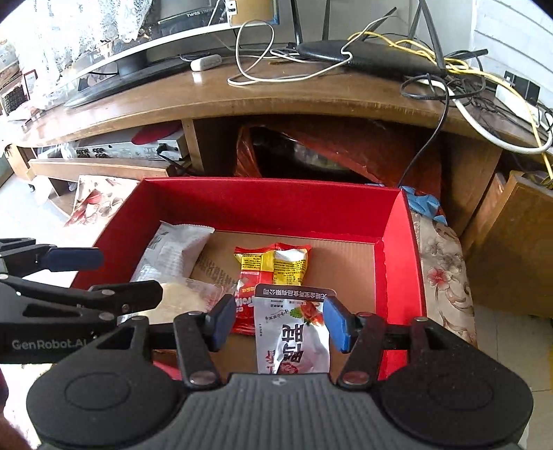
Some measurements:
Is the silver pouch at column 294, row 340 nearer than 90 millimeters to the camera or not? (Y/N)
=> N
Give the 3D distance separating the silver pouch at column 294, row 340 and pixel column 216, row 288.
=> 75 millimeters
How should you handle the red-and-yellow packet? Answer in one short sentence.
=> Grip it gently by an edge so the soft wrapper and its contents aren't crushed.
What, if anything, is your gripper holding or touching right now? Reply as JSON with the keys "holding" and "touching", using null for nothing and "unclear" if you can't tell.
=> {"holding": "a silver-white packet with a dark top edge and red fruit pictures", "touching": "the same packet"}
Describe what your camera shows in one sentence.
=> A black two-fingered gripper is over a red open box containing several food-style packets, in front of a wooden desk with tangled cables and a router-like black device on top.
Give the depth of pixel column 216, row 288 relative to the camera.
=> 203 millimeters
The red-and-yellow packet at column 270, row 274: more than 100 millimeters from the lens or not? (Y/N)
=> Y
